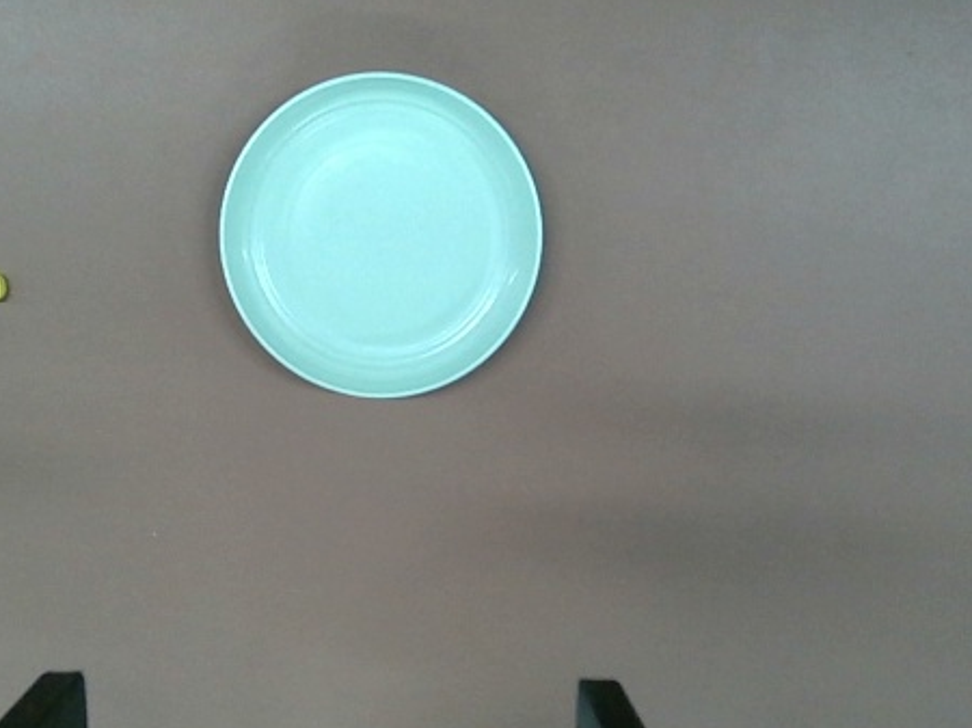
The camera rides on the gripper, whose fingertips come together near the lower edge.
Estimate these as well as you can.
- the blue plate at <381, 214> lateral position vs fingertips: right: 0.6 cm
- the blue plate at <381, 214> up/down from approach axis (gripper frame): up: 12.9 cm
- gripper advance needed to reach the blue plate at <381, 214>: 38.7 cm
